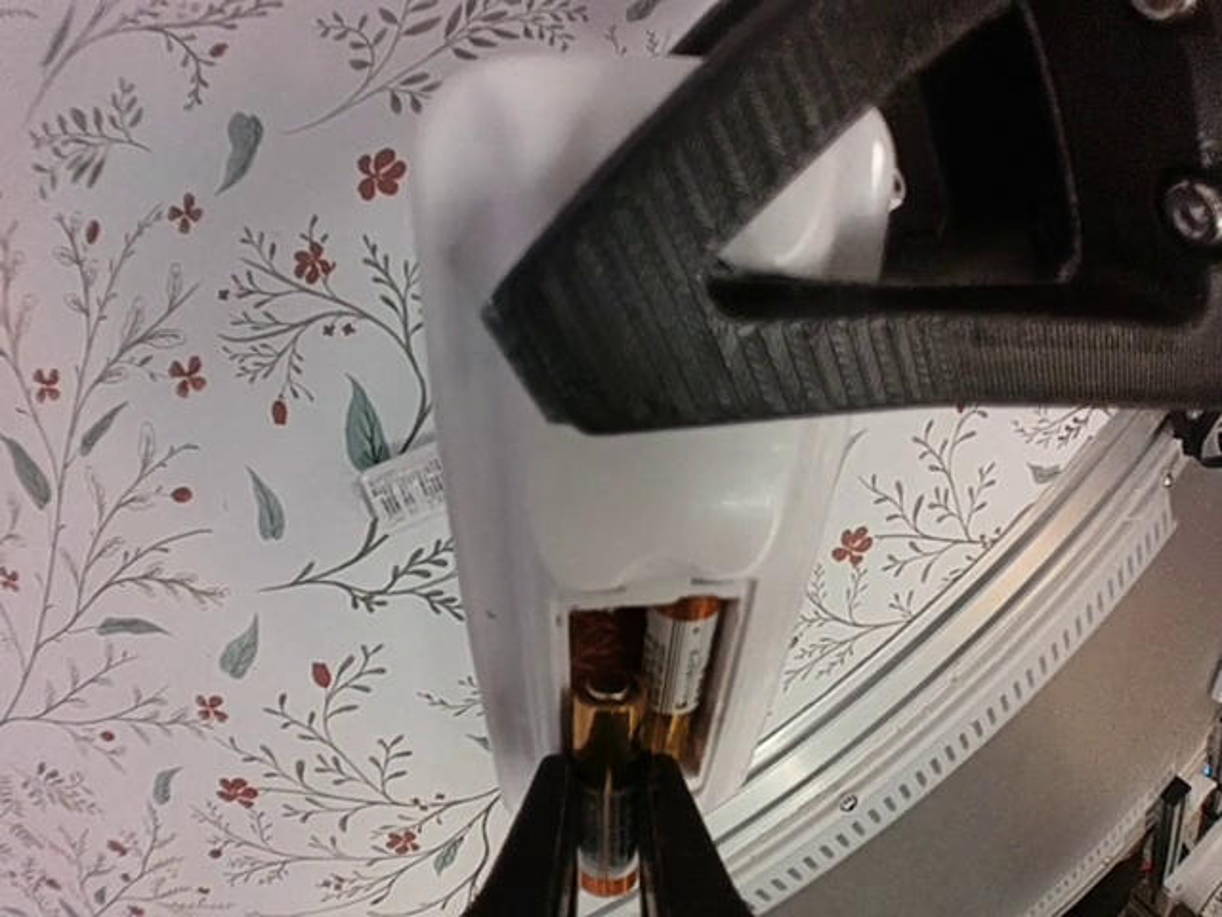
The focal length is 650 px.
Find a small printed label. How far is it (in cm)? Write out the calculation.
Pixel: (405, 488)
Endpoints: (395, 458), (421, 522)
Apparent span = √((421 − 395)² + (522 − 458)²) = 69 px
Actual span ≈ 2.4 cm
Depth = focal length × actual span ÷ apparent span = 650 × 2.4 ÷ 69 = 22.6 cm
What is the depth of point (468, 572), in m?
0.076
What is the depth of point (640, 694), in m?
0.087
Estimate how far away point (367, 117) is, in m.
0.181
